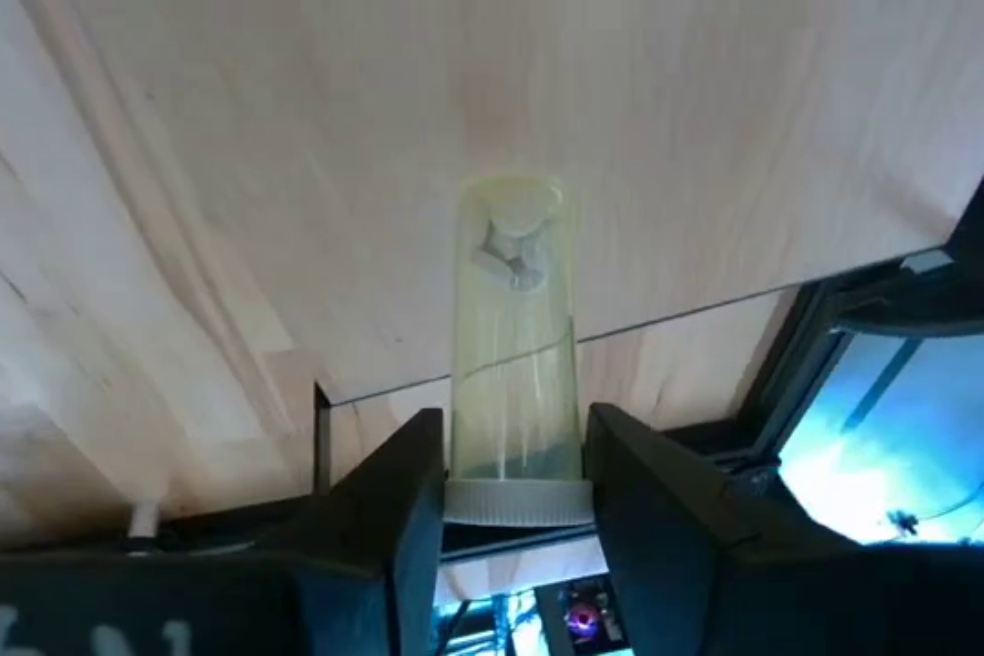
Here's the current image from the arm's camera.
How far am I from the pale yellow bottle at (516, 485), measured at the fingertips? About 0.016 meters
